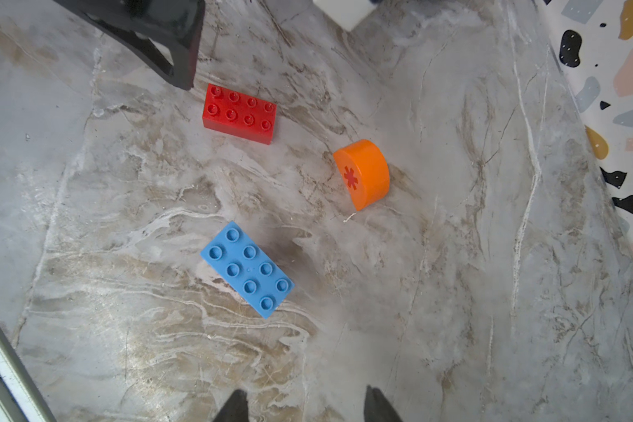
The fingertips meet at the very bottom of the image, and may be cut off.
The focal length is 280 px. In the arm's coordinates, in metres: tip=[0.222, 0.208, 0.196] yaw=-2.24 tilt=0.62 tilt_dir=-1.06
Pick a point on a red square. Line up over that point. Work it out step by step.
Red square: at (236, 114)
Going straight down, the gripper lands at: (260, 320)
Offset right in the image ~ -0.028 m
Offset up in the image ~ 0.178 m
Image right, in the arm's axes = (cos(yaw), sin(yaw)) = (cos(-2.24), sin(-2.24)) = (-0.620, -0.784)
Image up, in the arm's axes = (-sin(yaw), cos(yaw)) = (0.784, -0.620)
Move = offset right * image right + offset up * image up = -0.028 * (-0.620, -0.784) + 0.178 * (0.784, -0.620) = (0.157, -0.088) m
Target = tip + move = (0.222, 0.208) + (0.157, -0.088) = (0.379, 0.120) m
Length of the move = sqrt(0.157**2 + (-0.088)**2) = 0.180 m
Lined up before moving (within 0.02 m)? 0.180 >= 0.02, so no
